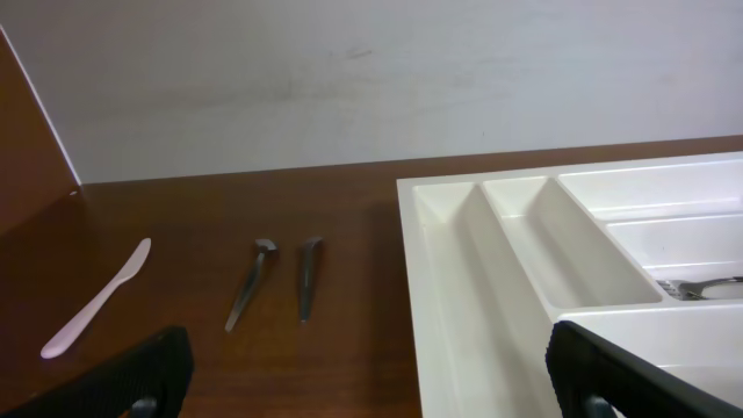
Camera view: the long shiny metal handle @ (x=249, y=286) left or right of the gripper? Answer in JSON.
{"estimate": "left"}
how far forward along the gripper's axis is the long shiny metal handle @ (x=249, y=286) relative to the finger tips
Give it in inches. Answer in JSON.
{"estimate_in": 9.1}
